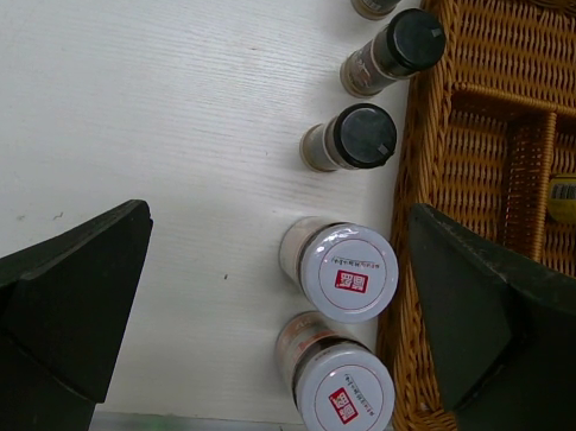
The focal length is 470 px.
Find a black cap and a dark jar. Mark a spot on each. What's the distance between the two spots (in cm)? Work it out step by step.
Black cap: at (364, 128), depth ≈ 28.4 cm
Dark jar: at (409, 45), depth ≈ 29.4 cm
Offset in the image plane ≈ 6.1 cm
Depth offset = 29.4 − 28.4 = 1.0 cm
Total distance = √(offset in the image plane² + depth offset²) = √(6.1² + 1.0²) = 6.2 cm
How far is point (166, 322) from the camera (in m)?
0.355
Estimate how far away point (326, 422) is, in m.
0.280
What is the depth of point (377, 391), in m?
0.287
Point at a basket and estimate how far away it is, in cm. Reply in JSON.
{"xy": [556, 78], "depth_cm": 43.1}
